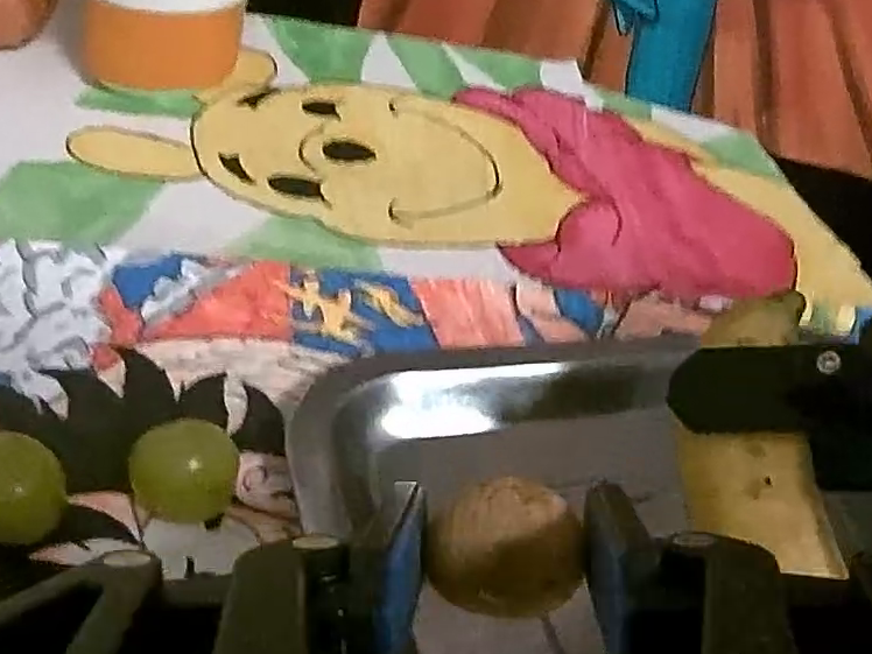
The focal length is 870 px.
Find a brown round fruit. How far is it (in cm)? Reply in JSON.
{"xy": [505, 546], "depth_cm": 12.2}
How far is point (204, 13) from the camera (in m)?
0.360
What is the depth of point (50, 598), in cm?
8.2
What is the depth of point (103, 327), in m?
0.235
